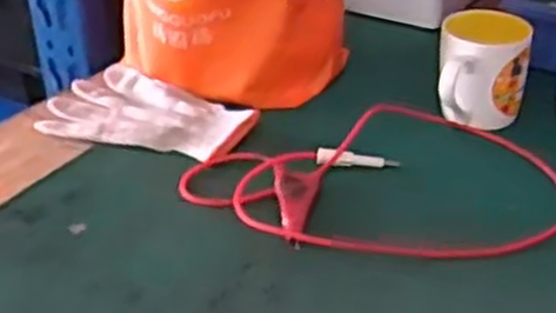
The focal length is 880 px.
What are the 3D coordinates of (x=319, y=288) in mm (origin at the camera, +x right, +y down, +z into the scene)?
(29, 92, 611)

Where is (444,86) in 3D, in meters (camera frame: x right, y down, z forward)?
(0.146, -0.061, 0.754)

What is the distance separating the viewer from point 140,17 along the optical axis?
0.851m

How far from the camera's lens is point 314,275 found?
0.624 metres

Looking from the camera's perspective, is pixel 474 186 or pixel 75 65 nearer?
pixel 474 186

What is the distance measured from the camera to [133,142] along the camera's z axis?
0.789m

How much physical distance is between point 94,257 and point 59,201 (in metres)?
0.081

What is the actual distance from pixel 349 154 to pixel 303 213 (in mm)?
88

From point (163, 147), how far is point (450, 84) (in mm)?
255

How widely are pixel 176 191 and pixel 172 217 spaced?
36 mm

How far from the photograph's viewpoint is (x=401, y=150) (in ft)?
2.515

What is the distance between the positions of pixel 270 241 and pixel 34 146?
0.817 ft

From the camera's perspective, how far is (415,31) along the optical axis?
96.7 cm

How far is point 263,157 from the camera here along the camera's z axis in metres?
0.752

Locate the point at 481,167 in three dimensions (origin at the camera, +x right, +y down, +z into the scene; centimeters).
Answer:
(17.6, 1.0, 74.5)

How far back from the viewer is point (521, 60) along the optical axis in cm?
76.7

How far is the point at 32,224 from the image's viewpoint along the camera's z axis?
69.1 cm

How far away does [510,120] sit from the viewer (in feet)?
2.633

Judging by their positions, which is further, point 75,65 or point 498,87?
point 75,65

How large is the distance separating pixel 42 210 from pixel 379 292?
273 millimetres
